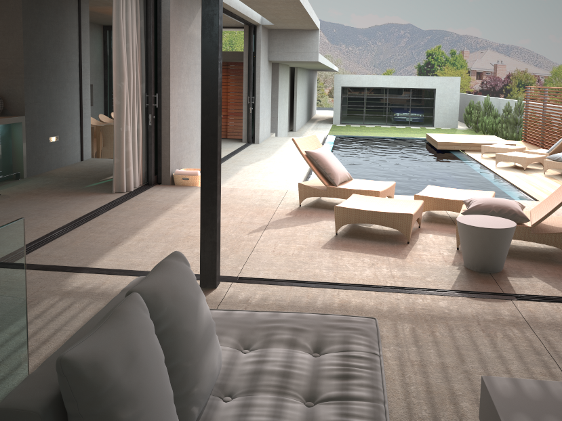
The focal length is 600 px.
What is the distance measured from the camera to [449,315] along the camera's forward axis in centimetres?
403

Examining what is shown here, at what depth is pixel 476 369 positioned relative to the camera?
10.9ft

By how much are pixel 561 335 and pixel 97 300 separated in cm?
298

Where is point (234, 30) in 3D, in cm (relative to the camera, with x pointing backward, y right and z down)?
(-1788, -143, -552)

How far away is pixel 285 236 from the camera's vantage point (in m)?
5.93

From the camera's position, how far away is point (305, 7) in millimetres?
11958

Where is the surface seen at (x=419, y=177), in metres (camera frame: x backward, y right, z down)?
(-11.51, 2.67, -0.63)

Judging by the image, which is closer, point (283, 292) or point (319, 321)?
point (319, 321)

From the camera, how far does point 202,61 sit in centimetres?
407

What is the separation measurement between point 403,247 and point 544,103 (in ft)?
43.4

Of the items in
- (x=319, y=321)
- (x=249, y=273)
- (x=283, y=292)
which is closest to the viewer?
(x=319, y=321)

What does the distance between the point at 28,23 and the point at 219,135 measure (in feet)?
18.7

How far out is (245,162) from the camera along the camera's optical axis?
12.9 m

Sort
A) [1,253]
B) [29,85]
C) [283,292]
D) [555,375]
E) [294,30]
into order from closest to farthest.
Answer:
[1,253] → [555,375] → [283,292] → [29,85] → [294,30]

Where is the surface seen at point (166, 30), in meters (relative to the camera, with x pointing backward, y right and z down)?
(-8.02, -1.58, -2.47)

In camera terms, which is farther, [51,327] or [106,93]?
[106,93]

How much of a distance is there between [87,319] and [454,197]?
4262 mm

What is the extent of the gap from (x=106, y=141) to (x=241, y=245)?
690 centimetres

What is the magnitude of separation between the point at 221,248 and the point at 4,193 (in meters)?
3.64

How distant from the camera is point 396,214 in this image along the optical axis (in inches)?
227

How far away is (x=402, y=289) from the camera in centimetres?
451

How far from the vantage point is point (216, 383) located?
232 centimetres

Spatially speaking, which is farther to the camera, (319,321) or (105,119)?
(105,119)
